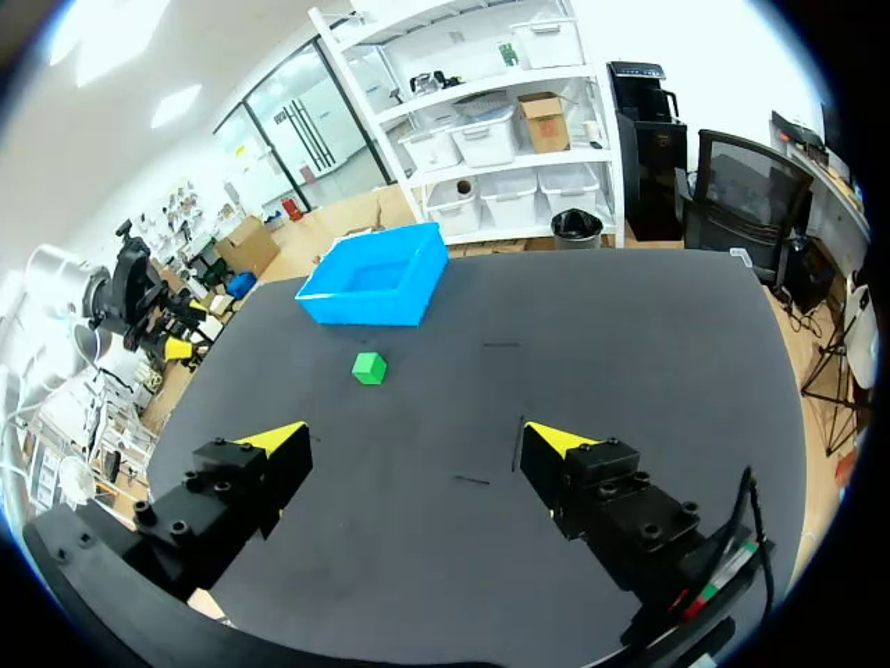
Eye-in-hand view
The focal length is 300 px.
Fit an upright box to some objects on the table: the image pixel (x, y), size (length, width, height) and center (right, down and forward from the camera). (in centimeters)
- green cube: [370, 368]; [3.4, 3.1, 2.6]; [-9.4, 4.7, 36.7] cm

